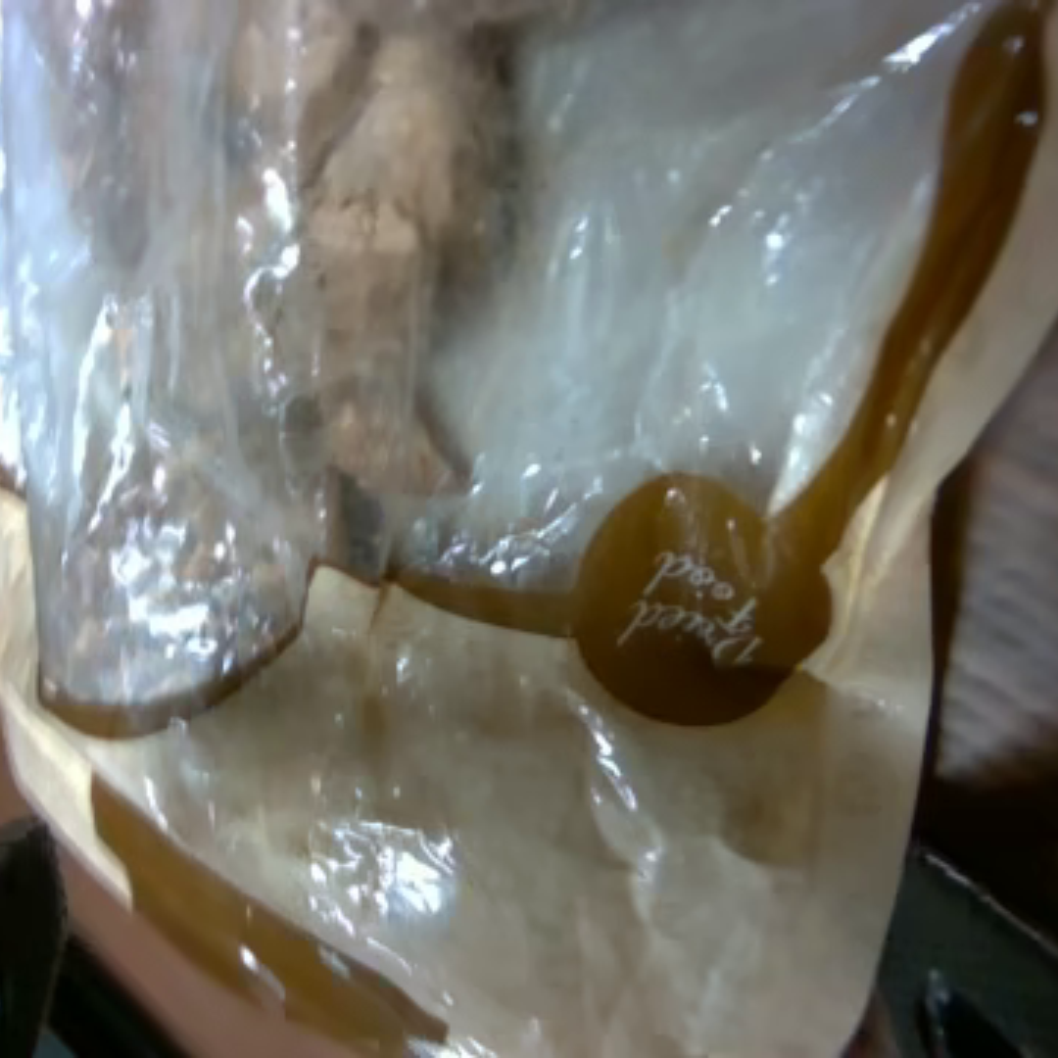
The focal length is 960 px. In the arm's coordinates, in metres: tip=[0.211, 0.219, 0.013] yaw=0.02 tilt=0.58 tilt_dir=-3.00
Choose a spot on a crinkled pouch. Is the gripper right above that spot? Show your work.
Crinkled pouch: at (445, 336)
Spot straight below the gripper: (502, 826)
Error right in the picture ≈ -0.015 m
Error up in the picture ≈ 0.047 m
Picture right, in the arm's axes = (cos(yaw), sin(yaw)) = (cos(0.02), sin(0.02)) = (1.000, 0.020)
Picture up, in the arm's axes = (-sin(yaw), cos(yaw)) = (-0.020, 1.000)
Move = error right × picture right + error up × picture up = -0.015 × (1.000, 0.020) + 0.047 × (-0.020, 1.000) = (-0.016, 0.047) m
Target = tip + move = (0.211, 0.219) + (-0.016, 0.047) = (0.195, 0.266) m
Length of the move = √((-0.016)² + 0.047²) = 0.050 m
Lined up (within 0.02 m)? 0.050 ≥ 0.02, so no
